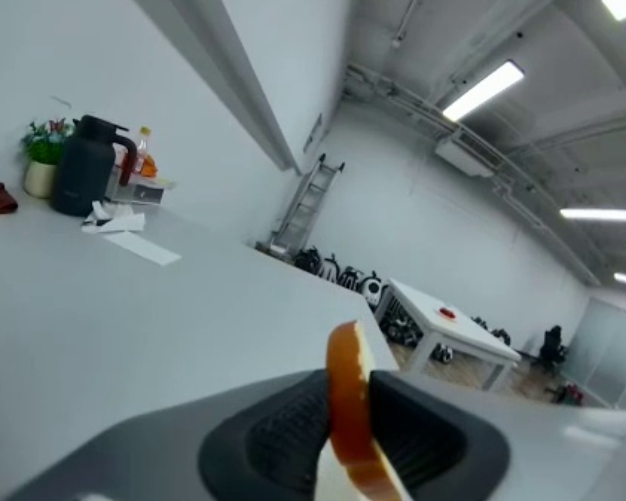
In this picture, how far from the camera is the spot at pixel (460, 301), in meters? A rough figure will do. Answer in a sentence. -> The spot at pixel (460, 301) lies at roughly 3.48 meters from the camera.
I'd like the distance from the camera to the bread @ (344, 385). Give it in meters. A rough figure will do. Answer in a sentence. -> From the lens, the bread @ (344, 385) is about 0.10 meters away.
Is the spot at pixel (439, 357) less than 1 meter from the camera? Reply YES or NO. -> NO.
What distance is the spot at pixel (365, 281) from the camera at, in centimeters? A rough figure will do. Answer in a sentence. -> Measured from the camera, the spot at pixel (365, 281) is 308 centimeters away.
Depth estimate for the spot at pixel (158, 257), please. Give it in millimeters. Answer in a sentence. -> The camera sees the spot at pixel (158, 257) at a depth of 409 millimeters.
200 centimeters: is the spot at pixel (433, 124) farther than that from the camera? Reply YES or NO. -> YES.
